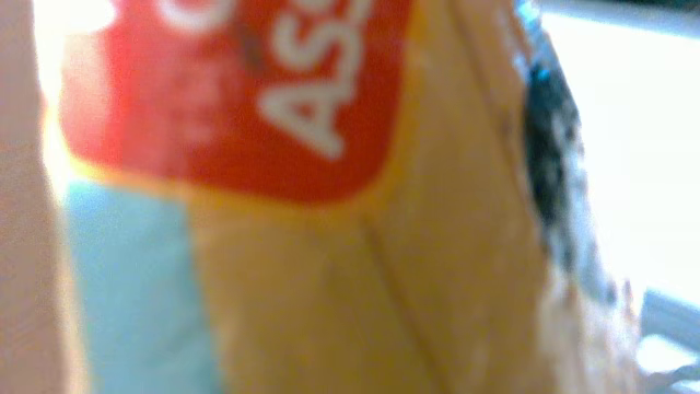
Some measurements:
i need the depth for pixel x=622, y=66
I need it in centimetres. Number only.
35.2
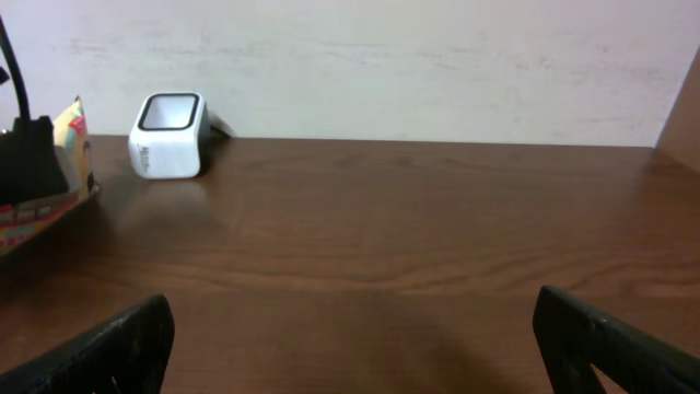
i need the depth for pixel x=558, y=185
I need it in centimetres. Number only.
48.5
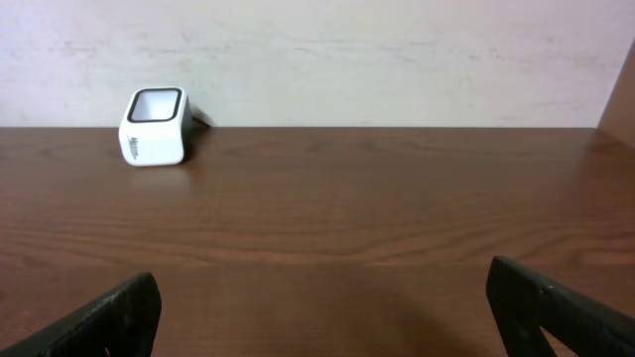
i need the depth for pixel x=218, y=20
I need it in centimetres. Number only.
51.7
